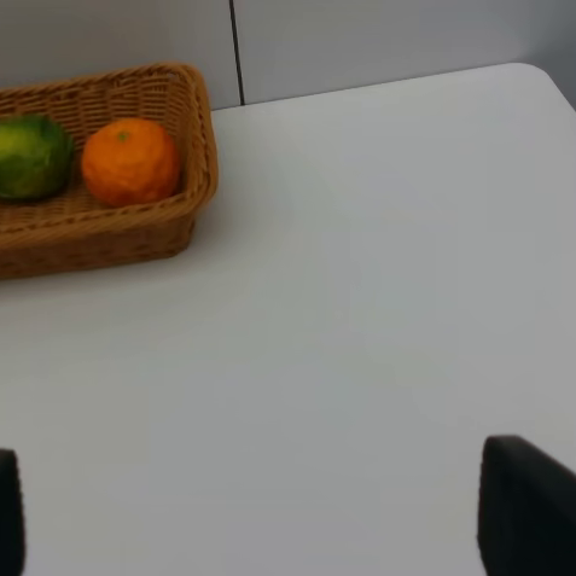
Relative to the jaws, the side-to-side position of the tan basket at (65, 232) is 11.0 cm left.
The z-distance from the camera to the tan basket at (65, 232) is 48.7 cm.
